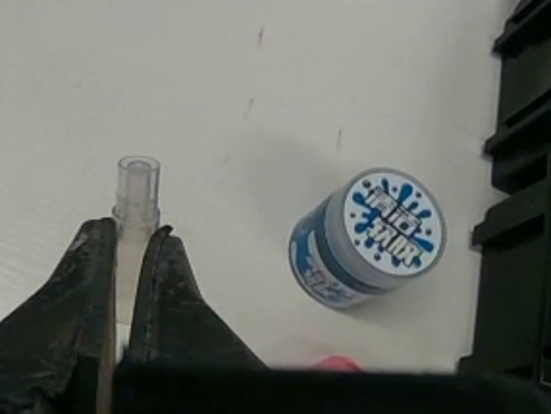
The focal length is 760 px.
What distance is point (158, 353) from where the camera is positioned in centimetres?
8.5

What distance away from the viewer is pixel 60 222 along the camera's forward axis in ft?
1.388

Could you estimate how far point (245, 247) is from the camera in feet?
1.508

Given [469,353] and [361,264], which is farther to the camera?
[469,353]

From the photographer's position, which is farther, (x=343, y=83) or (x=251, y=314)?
(x=343, y=83)

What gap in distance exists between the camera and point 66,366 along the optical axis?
79 mm

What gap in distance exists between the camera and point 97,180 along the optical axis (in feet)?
1.443

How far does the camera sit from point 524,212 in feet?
1.538

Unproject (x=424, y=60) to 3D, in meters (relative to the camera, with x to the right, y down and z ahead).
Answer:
(0.106, -0.106, 0.560)

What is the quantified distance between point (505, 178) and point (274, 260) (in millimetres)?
172

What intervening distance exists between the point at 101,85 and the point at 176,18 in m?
0.075

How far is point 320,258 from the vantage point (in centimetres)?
43.2

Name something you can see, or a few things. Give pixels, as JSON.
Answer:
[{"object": "thin clear-tipped pen", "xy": [135, 185]}]

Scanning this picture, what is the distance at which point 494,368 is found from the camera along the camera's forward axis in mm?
455

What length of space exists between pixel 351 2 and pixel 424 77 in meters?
0.075

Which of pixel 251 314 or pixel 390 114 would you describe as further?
pixel 390 114

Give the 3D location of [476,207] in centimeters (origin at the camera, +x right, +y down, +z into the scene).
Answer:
(13.3, -0.1, 53.1)

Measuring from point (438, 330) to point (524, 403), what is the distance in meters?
0.465
